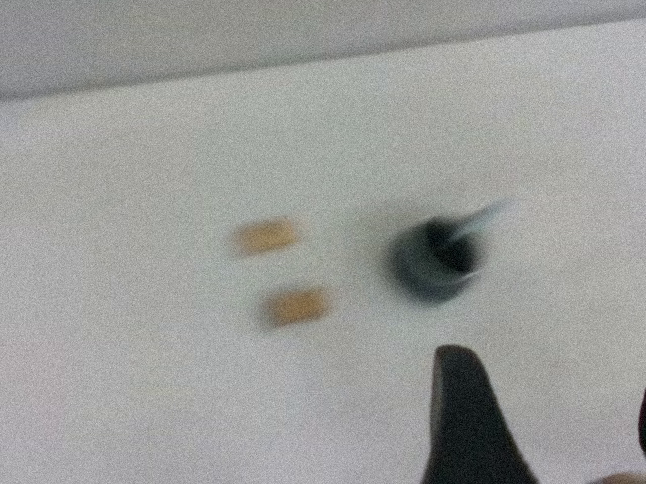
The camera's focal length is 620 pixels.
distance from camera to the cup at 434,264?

The cup at 434,264 sits about 63.8 centimeters away.

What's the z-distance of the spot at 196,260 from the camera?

66.7 centimeters.

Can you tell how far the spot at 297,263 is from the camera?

I'd estimate 68.6 centimeters.

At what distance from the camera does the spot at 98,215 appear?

Close to 66.6 centimeters.

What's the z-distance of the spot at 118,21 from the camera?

65.1 centimeters or so.

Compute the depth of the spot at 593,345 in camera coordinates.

Looks like 71.3 centimeters.

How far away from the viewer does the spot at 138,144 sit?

Roughly 70.5 centimeters from the viewpoint.

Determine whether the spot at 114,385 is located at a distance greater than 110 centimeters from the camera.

Nope.

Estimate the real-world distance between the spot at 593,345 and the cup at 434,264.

Approximately 22.8 centimeters.

